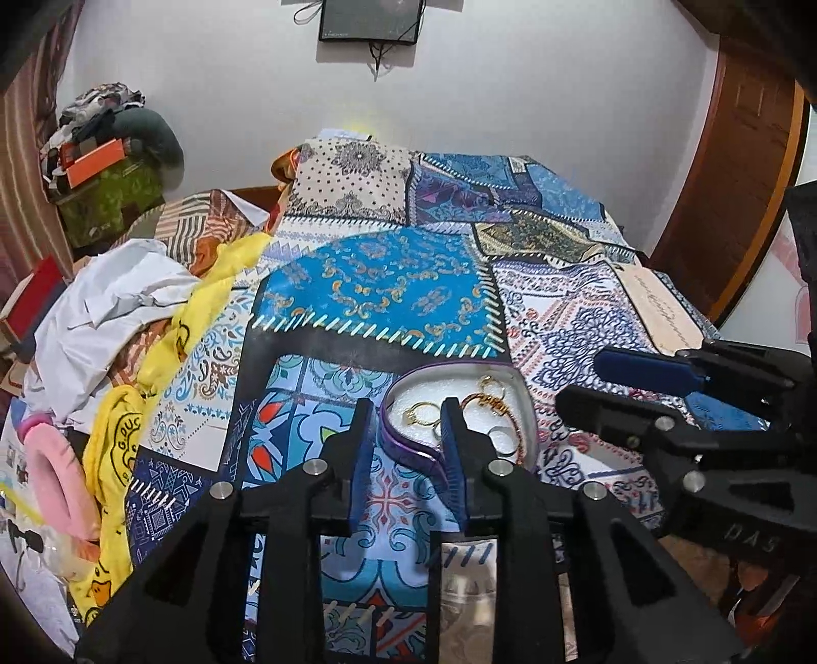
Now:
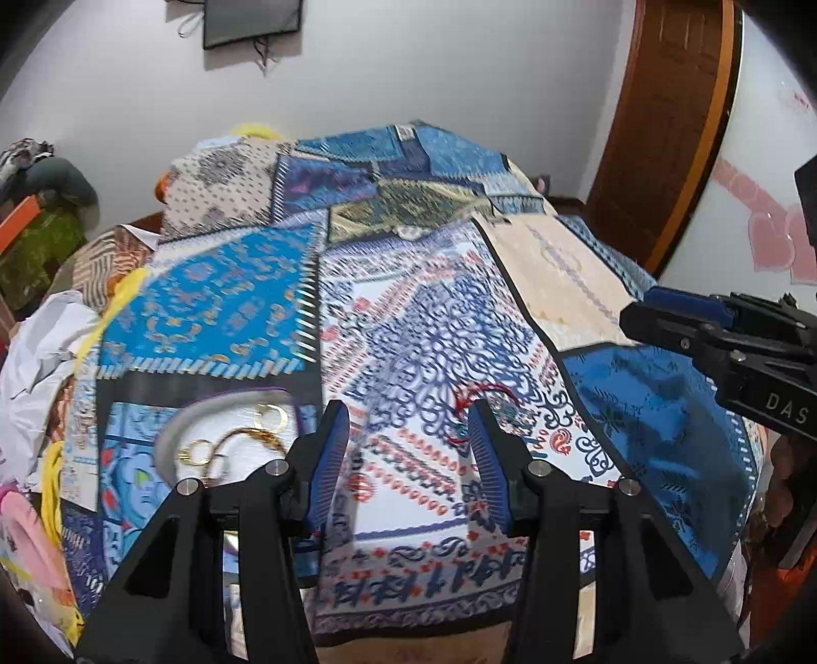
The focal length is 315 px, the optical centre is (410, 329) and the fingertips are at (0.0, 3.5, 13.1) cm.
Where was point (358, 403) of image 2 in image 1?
[545, 388]
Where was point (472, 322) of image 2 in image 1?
[629, 341]
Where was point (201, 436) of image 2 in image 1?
[425, 399]
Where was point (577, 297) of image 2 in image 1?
[676, 338]
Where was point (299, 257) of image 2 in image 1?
[468, 261]
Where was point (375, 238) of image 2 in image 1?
[529, 260]
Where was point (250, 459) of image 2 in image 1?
[476, 422]
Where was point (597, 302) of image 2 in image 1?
[687, 344]
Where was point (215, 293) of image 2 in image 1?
[398, 274]
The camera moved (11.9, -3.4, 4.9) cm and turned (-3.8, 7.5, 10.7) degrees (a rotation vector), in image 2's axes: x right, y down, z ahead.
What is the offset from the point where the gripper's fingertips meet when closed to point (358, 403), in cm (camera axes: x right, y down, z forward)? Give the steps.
In image 1: (545, 388)
Lens distortion: too large to triangulate
Depth ≈ 20.2 cm
Right of the camera ≈ -3.5 cm
Down from the camera ≈ 4.9 cm
From the fingertips = (right, down, depth) − fingertips = (-3.5, 4.9, 20.2) − (0.0, 3.5, 13.1) = (-3.5, 1.4, 7.1) cm
Between the fingers? no
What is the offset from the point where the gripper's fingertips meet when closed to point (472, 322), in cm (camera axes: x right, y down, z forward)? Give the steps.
In image 1: (629, 341)
Lens distortion: too large to triangulate
Depth ≈ 20.3 cm
Right of the camera = (x − centre x) × depth ÷ focal length = (472 − 410) × 20.3 ÷ 315 = 4.0 cm
Down from the camera = (y − centre y) × depth ÷ focal length = (322 − 329) × 20.3 ÷ 315 = -0.5 cm
From the fingertips = (right, down, depth) − fingertips = (4.0, -0.5, 20.3) − (0.0, 3.5, 13.1) = (4.0, -4.0, 7.2) cm
Between the fingers? no
